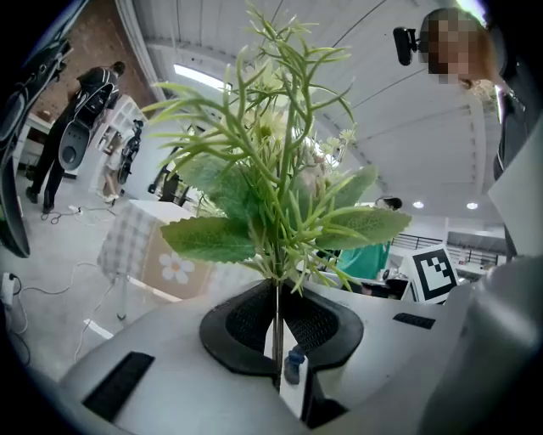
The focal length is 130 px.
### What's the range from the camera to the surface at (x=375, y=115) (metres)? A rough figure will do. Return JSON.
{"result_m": 1.19}

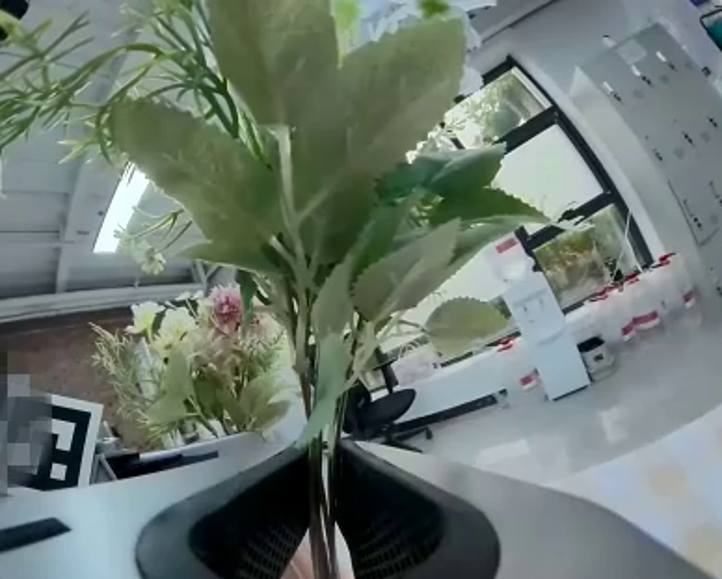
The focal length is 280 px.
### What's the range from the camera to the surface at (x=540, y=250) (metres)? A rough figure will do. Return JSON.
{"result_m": 2.23}

